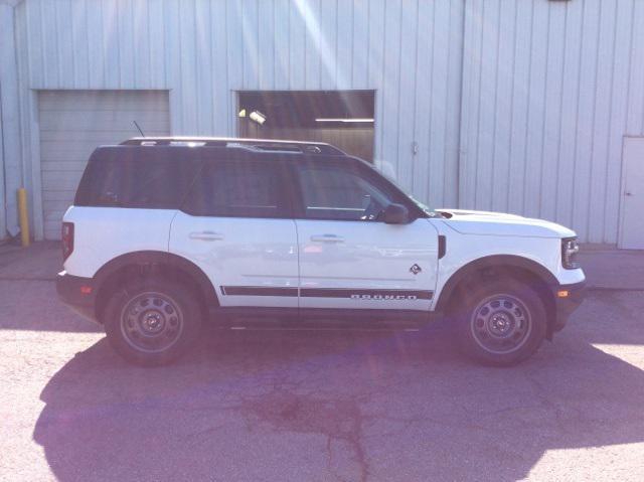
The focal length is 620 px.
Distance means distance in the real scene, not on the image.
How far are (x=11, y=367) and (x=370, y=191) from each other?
11.4ft

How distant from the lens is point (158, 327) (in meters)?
5.31

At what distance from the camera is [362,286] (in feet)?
17.3

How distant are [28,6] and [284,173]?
9338 mm

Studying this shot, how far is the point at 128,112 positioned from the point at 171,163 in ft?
25.0

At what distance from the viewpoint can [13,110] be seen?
1206 centimetres

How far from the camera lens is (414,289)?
17.3 ft

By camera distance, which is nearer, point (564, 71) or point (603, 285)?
point (603, 285)

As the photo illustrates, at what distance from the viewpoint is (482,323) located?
17.5 feet

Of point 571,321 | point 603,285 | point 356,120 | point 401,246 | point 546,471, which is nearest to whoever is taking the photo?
point 546,471

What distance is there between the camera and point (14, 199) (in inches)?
477

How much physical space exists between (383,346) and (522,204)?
6.75 metres

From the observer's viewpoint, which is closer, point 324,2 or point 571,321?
point 571,321

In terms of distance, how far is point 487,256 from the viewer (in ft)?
17.2

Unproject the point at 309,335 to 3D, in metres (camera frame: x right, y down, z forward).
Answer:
(-0.13, 0.98, 6.39)

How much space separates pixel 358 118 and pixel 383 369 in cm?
1309

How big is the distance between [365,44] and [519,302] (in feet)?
25.3

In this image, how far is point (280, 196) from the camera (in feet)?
17.5

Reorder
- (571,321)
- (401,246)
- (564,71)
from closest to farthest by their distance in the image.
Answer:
(401,246)
(571,321)
(564,71)

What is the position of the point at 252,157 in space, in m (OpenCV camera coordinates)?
(-0.62, -0.74, 5.43)

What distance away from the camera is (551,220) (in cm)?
1160

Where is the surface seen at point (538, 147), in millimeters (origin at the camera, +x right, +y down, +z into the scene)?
(4083, -1762, 11594)

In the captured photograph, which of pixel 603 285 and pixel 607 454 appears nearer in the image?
pixel 607 454
